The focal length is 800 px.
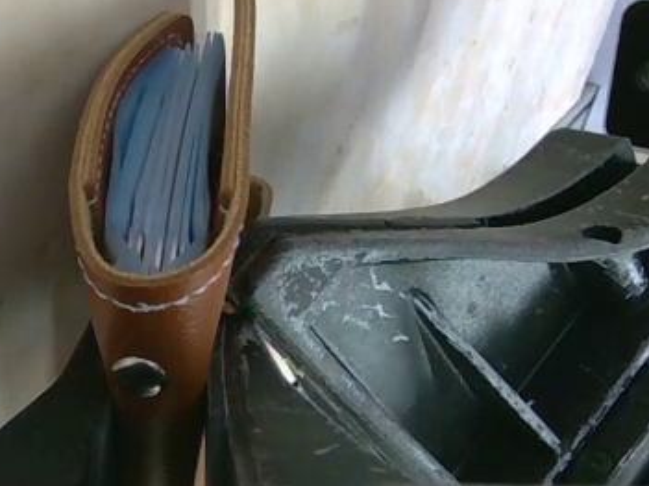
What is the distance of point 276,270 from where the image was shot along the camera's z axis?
0.138 meters

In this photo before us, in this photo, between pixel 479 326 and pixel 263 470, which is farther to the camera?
pixel 479 326

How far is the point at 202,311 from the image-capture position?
9.5 centimetres

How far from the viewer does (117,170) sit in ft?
0.331

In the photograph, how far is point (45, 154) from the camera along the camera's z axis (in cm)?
12.4

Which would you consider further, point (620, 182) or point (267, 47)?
point (620, 182)

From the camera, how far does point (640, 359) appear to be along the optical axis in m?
0.185

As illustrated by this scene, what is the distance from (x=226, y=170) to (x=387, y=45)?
0.501ft

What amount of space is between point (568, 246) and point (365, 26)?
0.087 meters

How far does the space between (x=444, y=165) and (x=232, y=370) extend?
275mm

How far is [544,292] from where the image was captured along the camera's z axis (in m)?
0.184

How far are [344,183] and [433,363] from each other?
103mm

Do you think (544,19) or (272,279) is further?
(544,19)

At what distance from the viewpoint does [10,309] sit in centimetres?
13.1

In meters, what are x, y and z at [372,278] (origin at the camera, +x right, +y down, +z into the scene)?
(0.008, 0.006, 0.153)

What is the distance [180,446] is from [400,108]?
0.196 m

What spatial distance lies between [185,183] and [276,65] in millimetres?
91

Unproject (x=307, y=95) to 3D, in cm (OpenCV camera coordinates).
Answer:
(-0.5, -3.8, 20.8)

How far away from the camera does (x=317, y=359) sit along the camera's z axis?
0.481 ft

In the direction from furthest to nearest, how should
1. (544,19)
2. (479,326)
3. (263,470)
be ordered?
1. (544,19)
2. (479,326)
3. (263,470)

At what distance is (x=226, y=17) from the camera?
15.7cm

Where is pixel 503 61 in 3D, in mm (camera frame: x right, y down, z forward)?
(82, -85, 395)

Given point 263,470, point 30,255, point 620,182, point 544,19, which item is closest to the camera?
point 263,470
